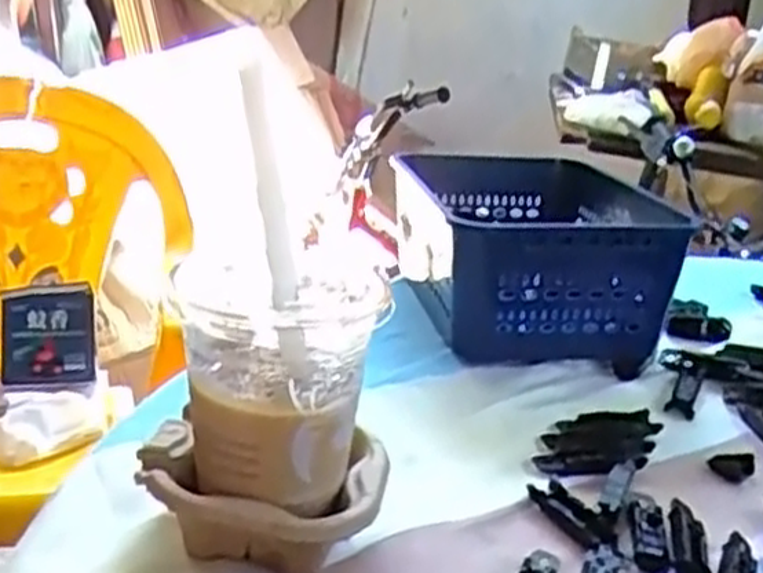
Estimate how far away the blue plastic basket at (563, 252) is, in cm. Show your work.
Opposite edges: (397, 225), (697, 225)
Physical size: about 23.2 cm
Size in pixels = 697 - 397 = 300 px
Focal length: about 970 px
Distance from the camera = focal length * physical size / size in pixels = 970 * 23.2 / 300 = 75.0 cm
